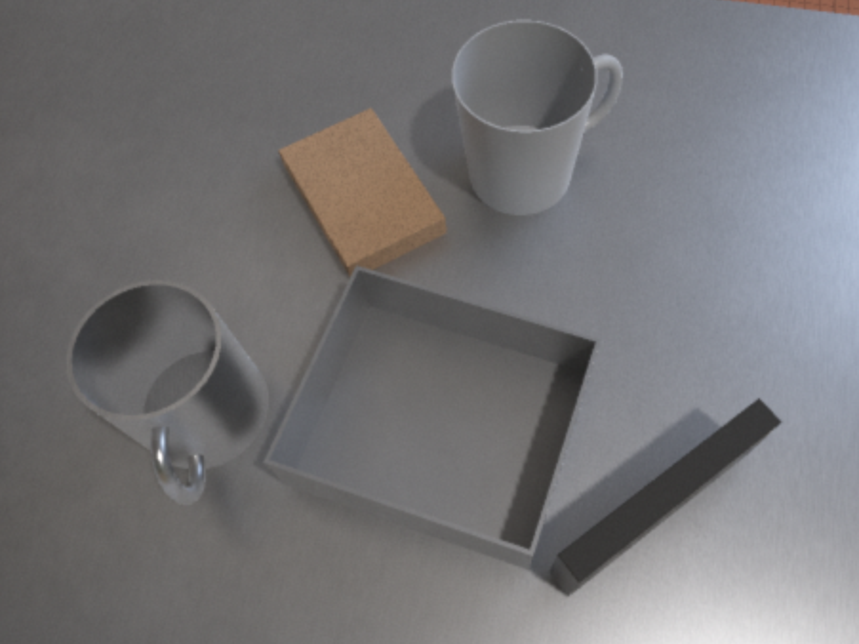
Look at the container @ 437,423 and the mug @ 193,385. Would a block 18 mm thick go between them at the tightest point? yes
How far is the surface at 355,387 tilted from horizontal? approx. 0°
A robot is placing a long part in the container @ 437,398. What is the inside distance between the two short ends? approx. 164 mm
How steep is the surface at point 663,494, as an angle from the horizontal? approx. 0°
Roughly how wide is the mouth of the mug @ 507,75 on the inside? approx. 94 mm
